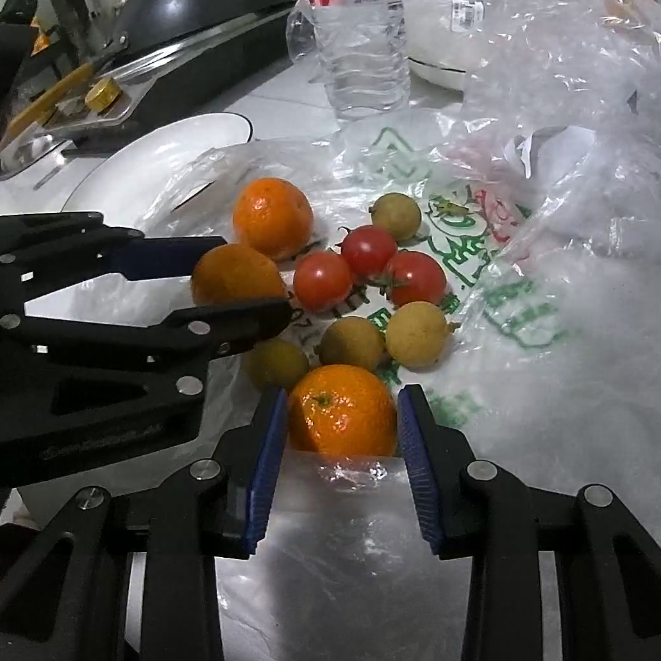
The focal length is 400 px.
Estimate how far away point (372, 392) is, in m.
0.120
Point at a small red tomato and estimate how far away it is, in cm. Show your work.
Location: (323, 281)
Edge pixels: (306, 256), (336, 304)
Span in pixels = √((336 − 306)² + (304 − 256)²) = 57 px
True span ≈ 2.6 cm
Depth = focal length × true span / span in pixels = 400 × 2.6 / 57 = 18.2 cm
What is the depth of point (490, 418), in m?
0.139
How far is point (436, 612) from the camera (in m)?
0.095
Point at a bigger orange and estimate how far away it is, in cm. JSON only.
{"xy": [341, 409], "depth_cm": 11.6}
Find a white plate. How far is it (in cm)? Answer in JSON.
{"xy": [124, 186], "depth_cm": 31.7}
